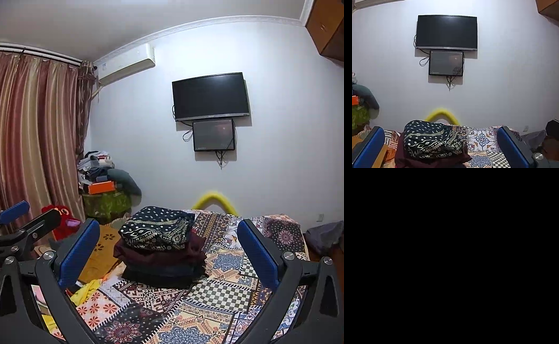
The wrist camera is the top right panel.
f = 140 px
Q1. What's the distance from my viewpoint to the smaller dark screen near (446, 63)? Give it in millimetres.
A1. 1469 mm.

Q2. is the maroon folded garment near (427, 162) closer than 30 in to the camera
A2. Yes.

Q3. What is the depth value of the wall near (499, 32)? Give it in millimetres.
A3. 1543 mm.

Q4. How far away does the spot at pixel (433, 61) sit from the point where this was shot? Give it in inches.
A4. 57.4 in.

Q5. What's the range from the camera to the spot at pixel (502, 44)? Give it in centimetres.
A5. 155.7 cm.

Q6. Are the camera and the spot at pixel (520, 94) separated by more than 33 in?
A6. Yes.

